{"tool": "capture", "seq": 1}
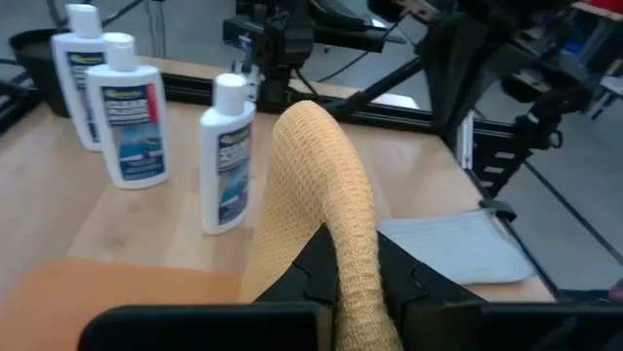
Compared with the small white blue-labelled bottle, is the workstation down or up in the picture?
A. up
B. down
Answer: B. down
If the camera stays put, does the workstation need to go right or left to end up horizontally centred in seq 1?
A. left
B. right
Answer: B. right
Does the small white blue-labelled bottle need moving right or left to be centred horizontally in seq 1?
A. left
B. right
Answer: B. right
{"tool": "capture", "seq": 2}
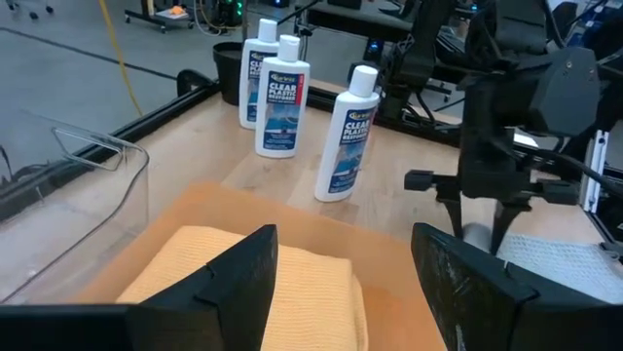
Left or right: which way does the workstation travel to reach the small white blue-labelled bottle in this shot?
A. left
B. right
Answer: B. right
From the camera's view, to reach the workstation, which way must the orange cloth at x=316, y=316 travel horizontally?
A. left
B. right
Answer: A. left
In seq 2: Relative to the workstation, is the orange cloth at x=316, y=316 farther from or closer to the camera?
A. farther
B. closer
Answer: B. closer
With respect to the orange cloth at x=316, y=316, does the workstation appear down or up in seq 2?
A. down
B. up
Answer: B. up
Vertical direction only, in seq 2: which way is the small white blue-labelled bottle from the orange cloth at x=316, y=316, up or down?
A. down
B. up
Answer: B. up
